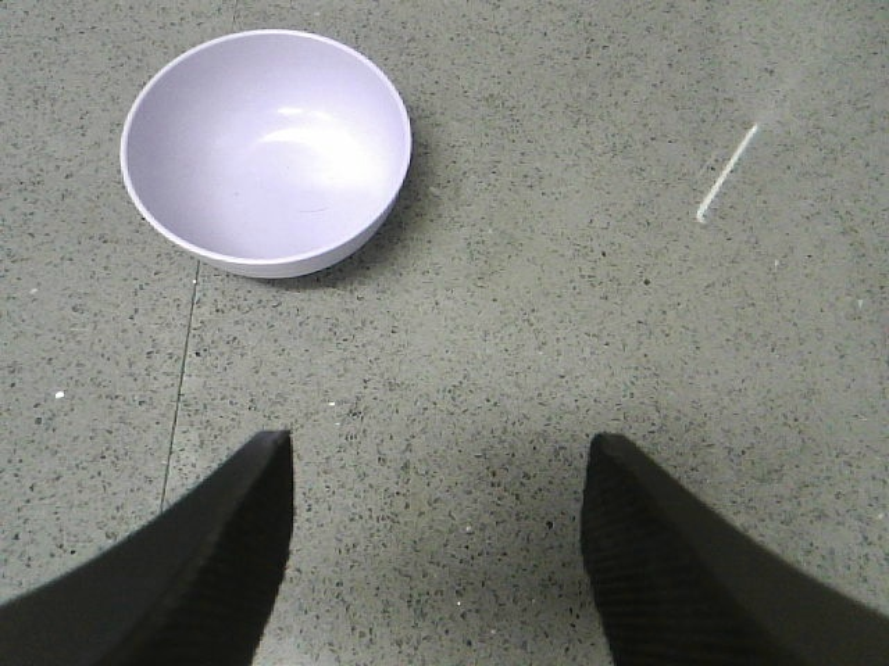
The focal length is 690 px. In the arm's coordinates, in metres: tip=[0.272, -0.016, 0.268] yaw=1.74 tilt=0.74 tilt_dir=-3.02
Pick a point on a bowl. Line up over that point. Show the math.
Bowl: pixel (267, 142)
Where the gripper would land: (411, 539)
Gap right in the image ≈ -0.084 m
Gap up in the image ≈ 0.203 m
Image right, in the arm's axes = (cos(yaw), sin(yaw)) = (cos(1.74), sin(1.74)) = (-0.168, 0.986)
Image up, in the arm's axes = (-sin(yaw), cos(yaw)) = (-0.986, -0.168)
Move = gap right × image right + gap up × image up = -0.084 × (-0.168, 0.986) + 0.203 × (-0.986, -0.168) = (-0.186, -0.117) m
Goal = tip + move = (0.272, -0.016) + (-0.186, -0.117) = (0.086, -0.133) m
Distance to move = √((-0.186)² + (-0.117)²) = 0.220 m
Lined up already (within 0.02 m)? 0.220 ≥ 0.02, so no
